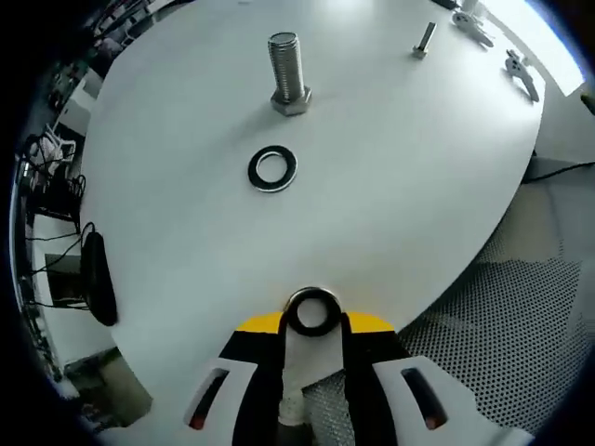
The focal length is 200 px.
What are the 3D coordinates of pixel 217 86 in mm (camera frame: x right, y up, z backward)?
(-99, 147, -150)

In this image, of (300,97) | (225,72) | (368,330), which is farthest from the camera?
(225,72)

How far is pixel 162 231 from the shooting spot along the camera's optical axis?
5.35 inches

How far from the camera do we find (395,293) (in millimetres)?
128

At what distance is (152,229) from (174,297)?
2.57 inches

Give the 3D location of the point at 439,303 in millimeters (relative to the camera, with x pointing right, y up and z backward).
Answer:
(103, -61, -126)

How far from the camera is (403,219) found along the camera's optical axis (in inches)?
5.23

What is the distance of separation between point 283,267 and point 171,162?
0.465 feet

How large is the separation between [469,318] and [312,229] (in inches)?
6.72

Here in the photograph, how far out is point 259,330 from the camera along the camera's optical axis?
0.08m

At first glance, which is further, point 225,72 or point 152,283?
point 225,72

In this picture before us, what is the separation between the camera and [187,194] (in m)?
0.14

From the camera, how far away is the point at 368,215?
13.4cm

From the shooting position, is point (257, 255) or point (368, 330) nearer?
point (368, 330)

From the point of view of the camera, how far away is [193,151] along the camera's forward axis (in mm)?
142

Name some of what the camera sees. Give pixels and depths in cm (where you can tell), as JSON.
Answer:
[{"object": "steel washer", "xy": [272, 167], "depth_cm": 13.8}, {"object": "smaller bolt", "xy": [423, 38]}, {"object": "large threaded stud", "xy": [288, 72], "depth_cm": 10.0}, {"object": "white round table", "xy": [391, 185], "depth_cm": 13.5}]

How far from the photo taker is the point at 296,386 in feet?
0.40

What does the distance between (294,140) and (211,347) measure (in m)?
0.18
